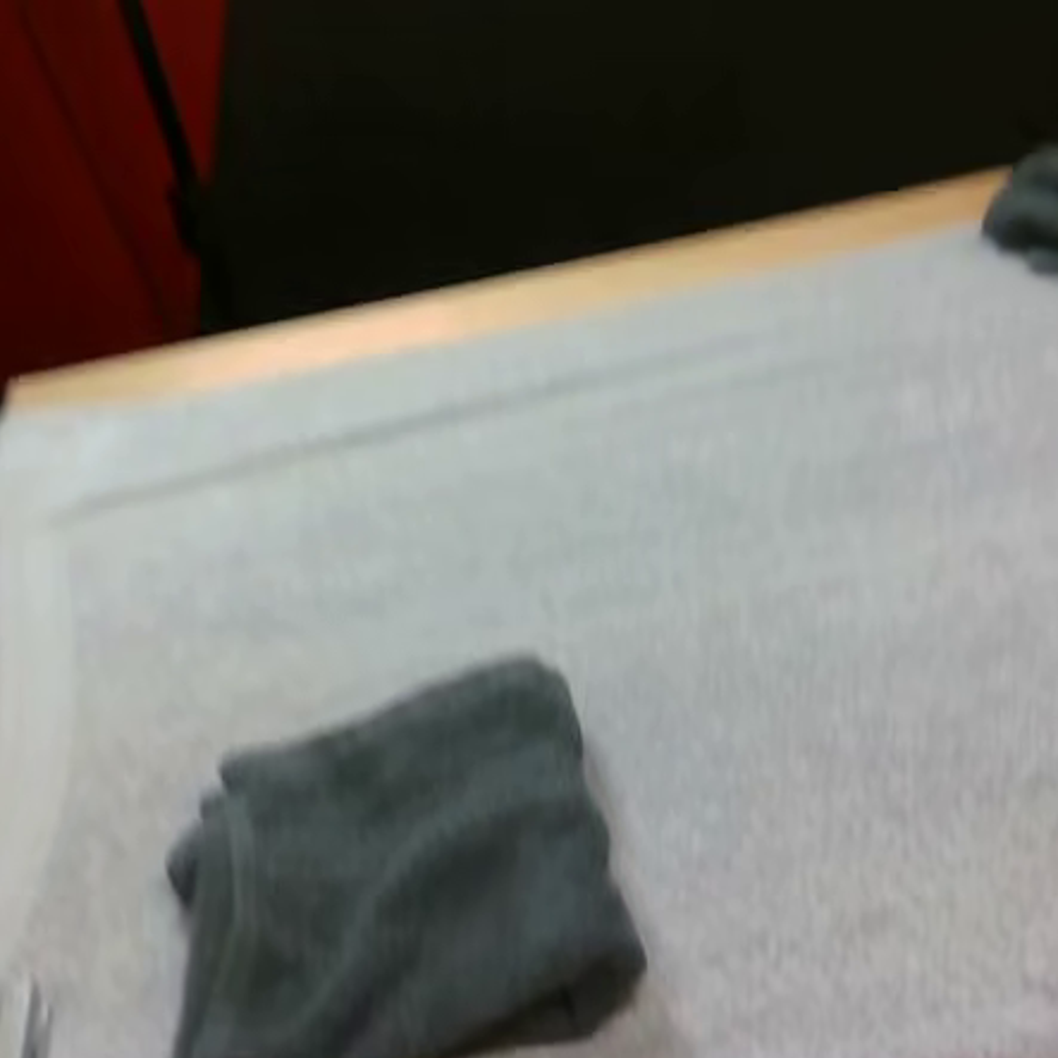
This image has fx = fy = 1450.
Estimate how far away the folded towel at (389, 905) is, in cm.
44.1
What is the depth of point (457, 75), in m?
1.159
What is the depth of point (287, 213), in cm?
122.6
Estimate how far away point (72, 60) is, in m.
1.362
